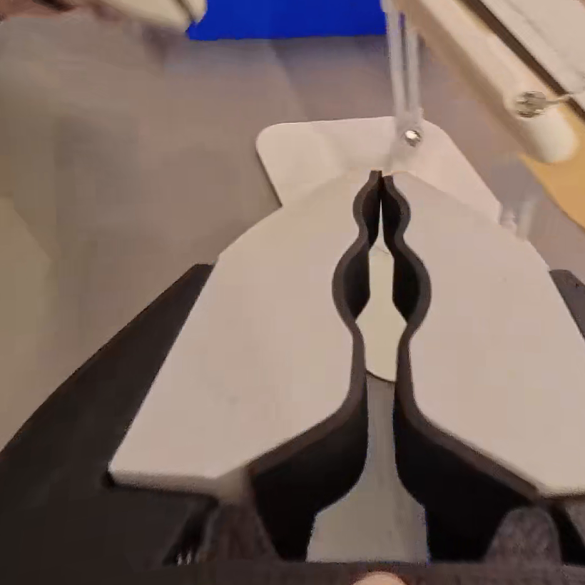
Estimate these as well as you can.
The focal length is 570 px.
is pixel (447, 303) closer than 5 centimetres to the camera no
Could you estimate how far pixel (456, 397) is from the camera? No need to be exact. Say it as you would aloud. seven centimetres
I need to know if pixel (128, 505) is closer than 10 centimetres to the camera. yes
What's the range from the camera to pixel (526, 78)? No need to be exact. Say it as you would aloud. twenty centimetres
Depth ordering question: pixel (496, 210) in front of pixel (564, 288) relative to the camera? no
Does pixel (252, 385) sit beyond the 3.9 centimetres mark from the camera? yes
